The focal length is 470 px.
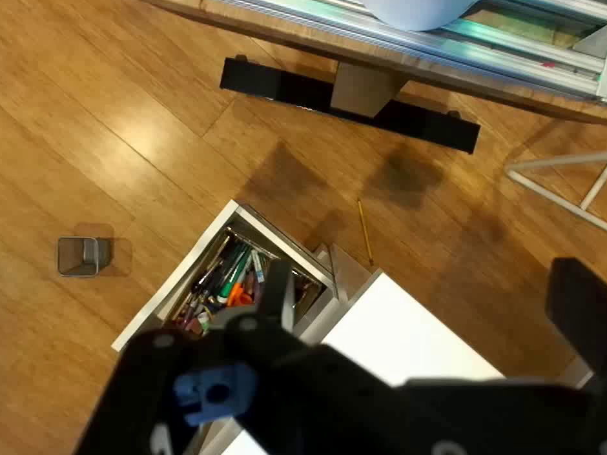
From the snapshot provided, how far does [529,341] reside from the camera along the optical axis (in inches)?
52.53

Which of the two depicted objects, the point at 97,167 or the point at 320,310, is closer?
the point at 320,310

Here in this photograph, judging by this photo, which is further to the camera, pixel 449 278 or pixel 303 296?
pixel 449 278

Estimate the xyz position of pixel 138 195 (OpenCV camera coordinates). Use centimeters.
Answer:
(-44.8, -8.6, 132.0)

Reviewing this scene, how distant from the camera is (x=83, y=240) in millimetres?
1311

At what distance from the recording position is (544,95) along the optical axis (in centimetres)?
49.1

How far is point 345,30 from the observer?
486 millimetres

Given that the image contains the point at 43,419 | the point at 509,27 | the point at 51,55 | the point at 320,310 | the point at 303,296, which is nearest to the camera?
the point at 509,27

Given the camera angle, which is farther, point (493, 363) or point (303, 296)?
point (493, 363)

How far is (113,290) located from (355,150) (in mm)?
776

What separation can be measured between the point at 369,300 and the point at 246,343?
1.445 feet

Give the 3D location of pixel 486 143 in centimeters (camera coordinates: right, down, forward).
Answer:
(51.4, -23.6, 130.2)

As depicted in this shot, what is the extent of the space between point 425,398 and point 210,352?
0.172ft

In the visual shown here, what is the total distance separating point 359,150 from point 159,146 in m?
0.542

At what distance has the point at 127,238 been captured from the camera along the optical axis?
1331mm

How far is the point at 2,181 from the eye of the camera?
132.3 centimetres

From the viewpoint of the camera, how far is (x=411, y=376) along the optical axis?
21.17 inches

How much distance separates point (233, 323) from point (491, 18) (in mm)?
506

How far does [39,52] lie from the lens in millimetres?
1297

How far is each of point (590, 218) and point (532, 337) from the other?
37.7 centimetres

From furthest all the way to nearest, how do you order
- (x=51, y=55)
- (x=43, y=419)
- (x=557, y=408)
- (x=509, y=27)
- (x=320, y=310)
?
(x=43, y=419) → (x=51, y=55) → (x=320, y=310) → (x=509, y=27) → (x=557, y=408)

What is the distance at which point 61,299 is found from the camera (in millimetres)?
1354

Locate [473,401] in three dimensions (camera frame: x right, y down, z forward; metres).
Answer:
(0.033, 0.034, 0.090)
